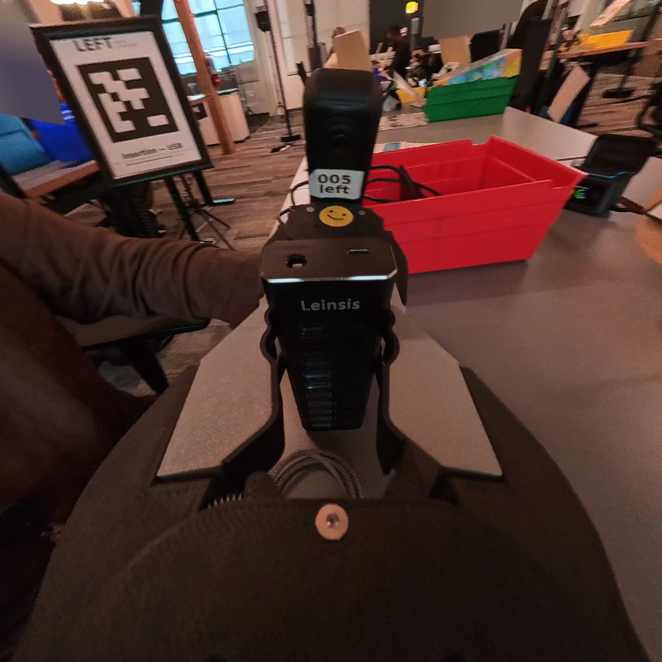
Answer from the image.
**Checking: how far is the surface at <111, 37> from my camera right now?**
59.8 centimetres

**Checking: how far is the surface at <408, 51> from my camera right now?**
359.8 centimetres

**Is the gap between the camera and the surface at <488, 191> smaller than 18 centimetres?**
No

**Find the distance between the surface at <258, 403> and the surface at <578, 491>.**
22.6 centimetres

**Estimate the distance that separates the surface at <408, 51> and the surface at <488, 191>.**
487.6 centimetres

**Find the depth of the surface at <258, 403>.**
7.8 centimetres

